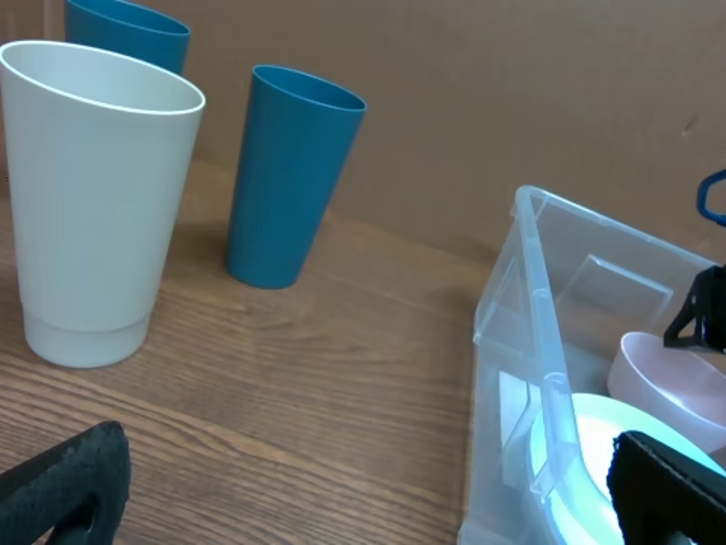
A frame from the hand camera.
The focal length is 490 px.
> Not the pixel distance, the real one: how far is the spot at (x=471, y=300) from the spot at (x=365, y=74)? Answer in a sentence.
The distance from the spot at (x=471, y=300) to the spot at (x=365, y=74) is 27.2 centimetres.
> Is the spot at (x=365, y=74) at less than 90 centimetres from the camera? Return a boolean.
True
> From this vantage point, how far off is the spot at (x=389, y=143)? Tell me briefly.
The spot at (x=389, y=143) sits 57.1 centimetres from the camera.
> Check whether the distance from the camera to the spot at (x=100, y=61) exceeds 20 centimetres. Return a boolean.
True
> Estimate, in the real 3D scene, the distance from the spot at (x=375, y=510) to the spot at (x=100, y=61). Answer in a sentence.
The distance of the spot at (x=375, y=510) from the spot at (x=100, y=61) is about 29.2 centimetres.
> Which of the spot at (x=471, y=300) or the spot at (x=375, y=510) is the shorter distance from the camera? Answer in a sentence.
The nearer to the camera, of the spot at (x=471, y=300) and the spot at (x=375, y=510), is the spot at (x=375, y=510).
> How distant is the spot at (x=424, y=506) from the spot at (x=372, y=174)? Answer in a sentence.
The actual distance between the spot at (x=372, y=174) and the spot at (x=424, y=506) is close to 39.7 centimetres.
